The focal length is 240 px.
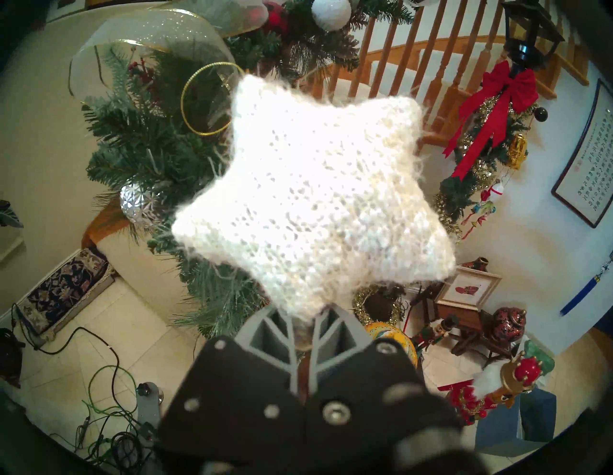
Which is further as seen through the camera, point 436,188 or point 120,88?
point 436,188

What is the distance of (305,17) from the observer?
353mm

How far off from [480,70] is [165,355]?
1.97 metres

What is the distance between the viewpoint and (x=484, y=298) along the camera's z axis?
4.189 ft

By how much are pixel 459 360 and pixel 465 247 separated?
0.77 metres

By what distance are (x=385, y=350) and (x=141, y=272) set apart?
161.0 centimetres

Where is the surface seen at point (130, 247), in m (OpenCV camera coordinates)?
(-1.105, 0.081, 1.390)

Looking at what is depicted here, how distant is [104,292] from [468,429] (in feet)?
7.66

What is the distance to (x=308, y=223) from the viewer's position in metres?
0.07

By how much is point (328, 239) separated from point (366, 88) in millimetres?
879

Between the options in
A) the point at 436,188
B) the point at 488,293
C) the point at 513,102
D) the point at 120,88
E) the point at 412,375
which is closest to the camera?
the point at 412,375

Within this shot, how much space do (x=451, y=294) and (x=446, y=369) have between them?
502 mm

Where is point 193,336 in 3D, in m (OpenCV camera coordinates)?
(-0.606, 0.563, 1.227)

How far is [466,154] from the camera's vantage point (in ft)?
2.37

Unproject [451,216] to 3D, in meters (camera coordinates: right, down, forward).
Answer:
(0.623, -0.079, 0.924)

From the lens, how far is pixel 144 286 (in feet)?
4.21

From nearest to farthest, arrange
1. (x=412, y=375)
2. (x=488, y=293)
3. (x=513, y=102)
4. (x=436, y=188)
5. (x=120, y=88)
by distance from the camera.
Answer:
(x=412, y=375)
(x=120, y=88)
(x=513, y=102)
(x=436, y=188)
(x=488, y=293)

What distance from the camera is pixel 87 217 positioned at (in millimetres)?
1298

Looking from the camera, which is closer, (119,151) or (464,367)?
(119,151)

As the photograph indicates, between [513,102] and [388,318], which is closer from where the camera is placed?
[513,102]

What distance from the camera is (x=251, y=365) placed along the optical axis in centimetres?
6.7

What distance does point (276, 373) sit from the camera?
2.59 inches

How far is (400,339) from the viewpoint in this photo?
0.46 m
